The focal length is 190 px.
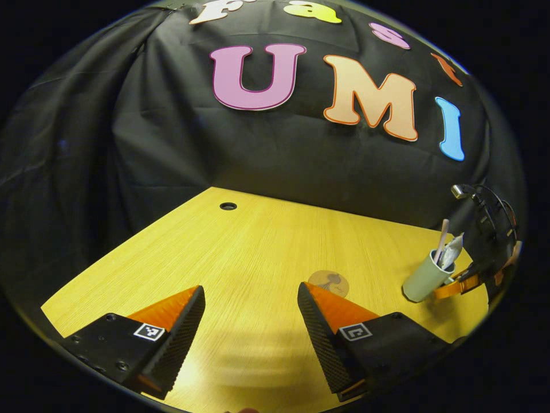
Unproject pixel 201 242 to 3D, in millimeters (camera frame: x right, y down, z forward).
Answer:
(-149, 84, 345)

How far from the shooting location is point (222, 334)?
0.574 feet

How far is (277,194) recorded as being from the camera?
60.8 cm

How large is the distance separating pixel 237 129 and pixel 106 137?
546mm

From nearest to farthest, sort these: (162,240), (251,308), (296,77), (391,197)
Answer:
(251,308) → (162,240) → (296,77) → (391,197)

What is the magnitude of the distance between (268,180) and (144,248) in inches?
16.73

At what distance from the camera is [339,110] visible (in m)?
0.456

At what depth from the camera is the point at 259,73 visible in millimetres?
419

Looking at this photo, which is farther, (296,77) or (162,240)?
(296,77)

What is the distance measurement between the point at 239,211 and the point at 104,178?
23.71 inches

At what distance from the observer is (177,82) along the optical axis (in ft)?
1.388

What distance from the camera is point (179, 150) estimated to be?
1.788 feet

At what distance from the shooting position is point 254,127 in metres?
0.510

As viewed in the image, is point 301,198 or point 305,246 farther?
point 301,198

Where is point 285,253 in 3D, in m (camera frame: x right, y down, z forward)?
(0.022, 0.106, 0.354)

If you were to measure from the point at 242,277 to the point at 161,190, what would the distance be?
20.96 inches

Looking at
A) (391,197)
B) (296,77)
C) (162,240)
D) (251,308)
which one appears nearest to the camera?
(251,308)

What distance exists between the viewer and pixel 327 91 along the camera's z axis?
0.439 meters

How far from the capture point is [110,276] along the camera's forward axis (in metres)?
0.198

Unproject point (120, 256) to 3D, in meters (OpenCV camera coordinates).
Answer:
(-0.298, 0.109, 0.250)

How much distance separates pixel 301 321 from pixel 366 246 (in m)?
0.281

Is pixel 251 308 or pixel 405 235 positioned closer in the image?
pixel 251 308

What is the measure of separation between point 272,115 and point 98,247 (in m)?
0.925
